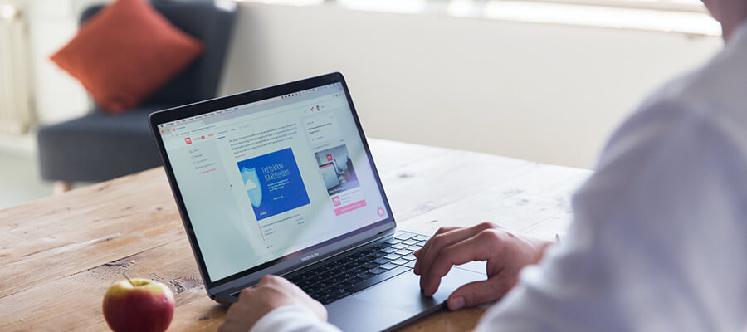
lens-to-laptop keyboard distance - 4.6 feet
lens-to-laptop screen distance - 4.7 feet
lens-to-spot at pixel x=280, y=169 distance - 4.7 feet
lens-to-spot at pixel x=638, y=273 distance - 3.0 feet
lens-to-spot at pixel x=689, y=267 distance - 3.0 feet
